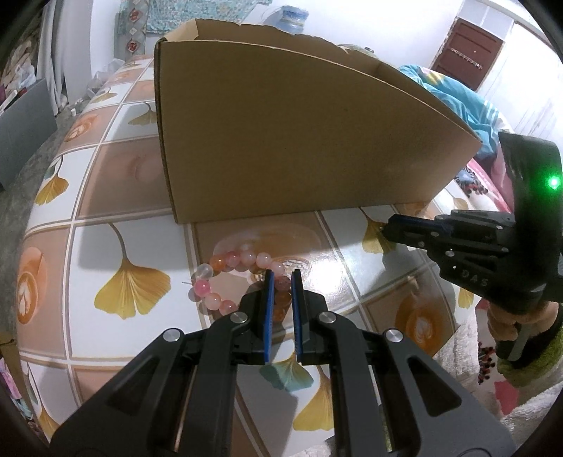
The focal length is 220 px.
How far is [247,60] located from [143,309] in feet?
0.433

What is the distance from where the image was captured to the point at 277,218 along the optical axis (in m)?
0.160

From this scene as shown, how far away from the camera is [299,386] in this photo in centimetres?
9.7

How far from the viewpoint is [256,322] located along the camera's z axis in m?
0.078

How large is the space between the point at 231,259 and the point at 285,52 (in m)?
0.115

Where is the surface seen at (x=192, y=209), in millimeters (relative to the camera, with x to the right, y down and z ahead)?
(-57, -9, 126)

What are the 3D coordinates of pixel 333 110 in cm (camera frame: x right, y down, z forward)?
(2.4, -5.3, 9.0)

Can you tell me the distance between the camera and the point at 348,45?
2.287 feet

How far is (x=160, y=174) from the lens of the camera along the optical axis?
0.504 ft

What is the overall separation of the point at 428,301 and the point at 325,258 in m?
0.109

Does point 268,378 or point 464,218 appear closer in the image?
point 268,378

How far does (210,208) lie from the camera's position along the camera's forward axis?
13.0cm

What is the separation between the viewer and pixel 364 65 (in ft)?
0.857

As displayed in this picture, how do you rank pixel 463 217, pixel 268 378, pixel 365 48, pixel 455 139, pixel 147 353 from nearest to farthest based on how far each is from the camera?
pixel 147 353 < pixel 268 378 < pixel 455 139 < pixel 463 217 < pixel 365 48

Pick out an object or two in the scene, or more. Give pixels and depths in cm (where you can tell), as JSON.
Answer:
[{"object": "bead bracelet", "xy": [229, 278]}, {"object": "tiled worktop", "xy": [106, 253], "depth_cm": 10.5}, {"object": "cardboard box", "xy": [282, 141], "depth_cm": 10.0}]

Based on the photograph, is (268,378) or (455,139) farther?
(455,139)

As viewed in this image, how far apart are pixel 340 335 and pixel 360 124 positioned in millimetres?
100

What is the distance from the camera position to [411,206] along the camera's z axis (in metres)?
0.223
